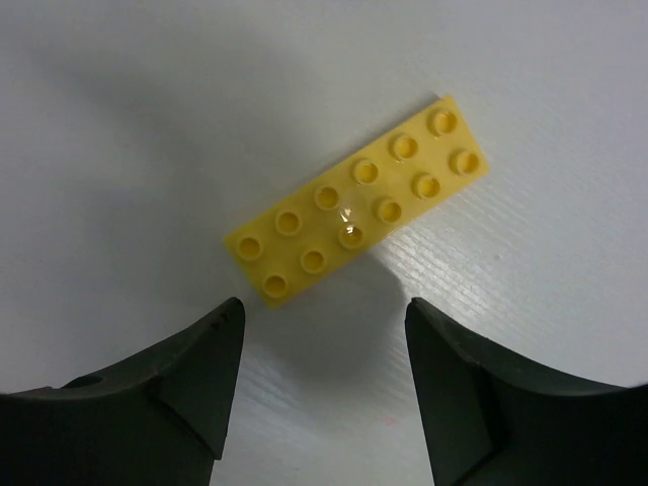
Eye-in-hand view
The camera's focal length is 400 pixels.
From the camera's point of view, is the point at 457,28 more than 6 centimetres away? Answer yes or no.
Yes.
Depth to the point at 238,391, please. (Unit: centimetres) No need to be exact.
About 16 centimetres.
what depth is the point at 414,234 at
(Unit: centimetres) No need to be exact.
Roughly 15 centimetres from the viewpoint.
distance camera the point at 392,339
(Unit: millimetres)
I'd estimate 158 millimetres.
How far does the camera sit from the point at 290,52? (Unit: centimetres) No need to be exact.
Somewhere near 14 centimetres.
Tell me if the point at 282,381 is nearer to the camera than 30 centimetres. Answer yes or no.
Yes.
